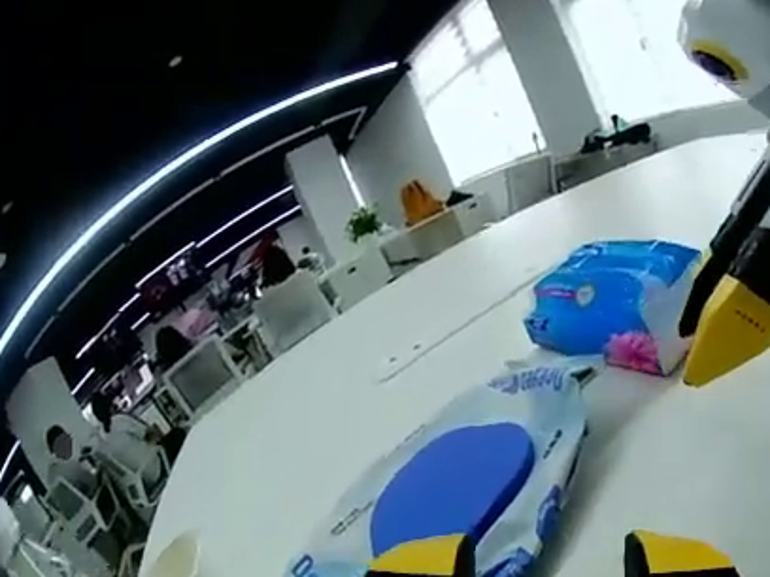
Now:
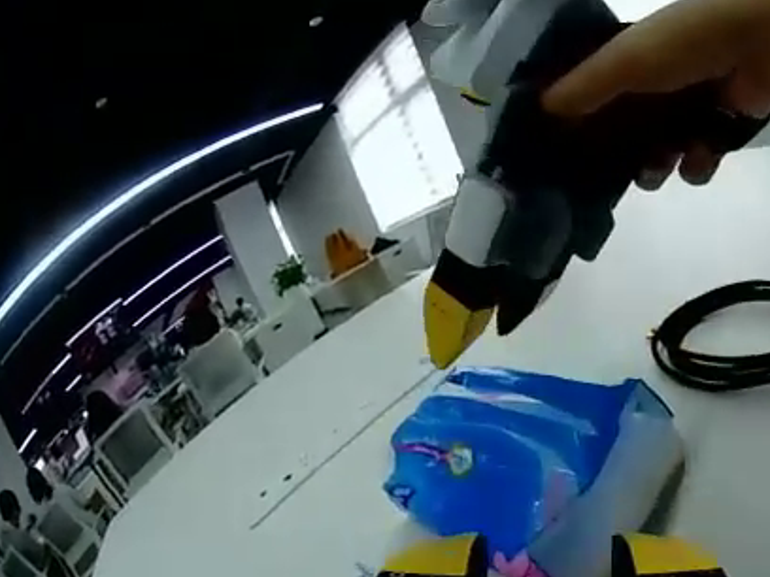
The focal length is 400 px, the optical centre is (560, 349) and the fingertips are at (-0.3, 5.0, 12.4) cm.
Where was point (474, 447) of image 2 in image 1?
[596, 286]
